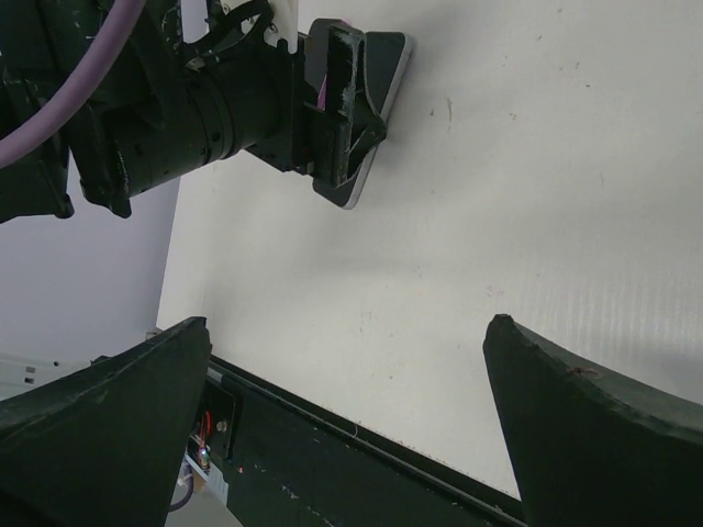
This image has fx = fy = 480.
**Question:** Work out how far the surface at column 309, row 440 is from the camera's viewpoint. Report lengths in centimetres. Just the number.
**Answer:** 39.8

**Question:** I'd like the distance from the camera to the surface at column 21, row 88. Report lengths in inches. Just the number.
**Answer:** 8.0

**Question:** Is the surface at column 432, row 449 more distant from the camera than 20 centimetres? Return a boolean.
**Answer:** true

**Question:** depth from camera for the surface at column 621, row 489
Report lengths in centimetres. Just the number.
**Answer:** 7.5

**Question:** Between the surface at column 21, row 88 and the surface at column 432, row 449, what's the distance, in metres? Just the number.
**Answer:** 0.286

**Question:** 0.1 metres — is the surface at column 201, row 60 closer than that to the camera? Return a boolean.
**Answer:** false

